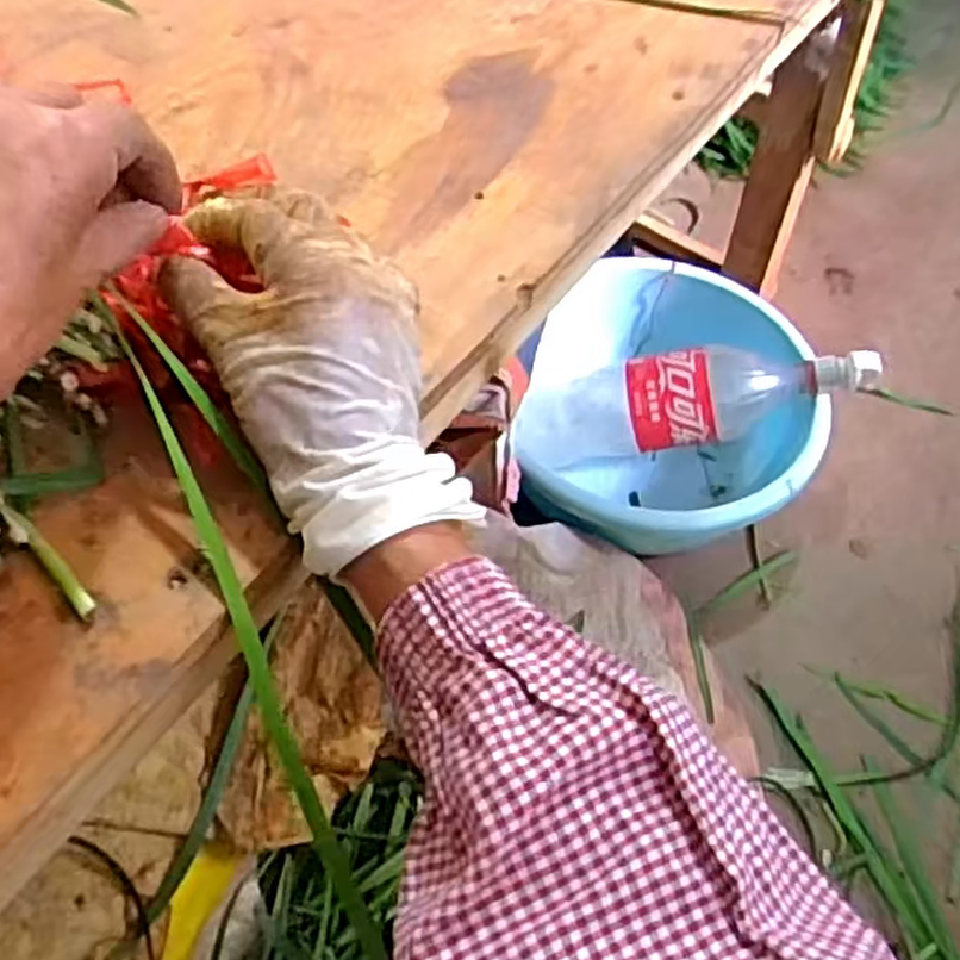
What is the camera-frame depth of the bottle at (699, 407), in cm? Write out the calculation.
Edges: (515, 425), (882, 368)
Real span parallel to the image plane ~ 34.3 cm
Span in the image = sqrt((882 - 515)**2 + (425 - 368)**2) = 371 px
Focal length ~ 930 px
Depth = focal length * real span / span in the image = 930 * 34.3 / 371 = 86.0 cm
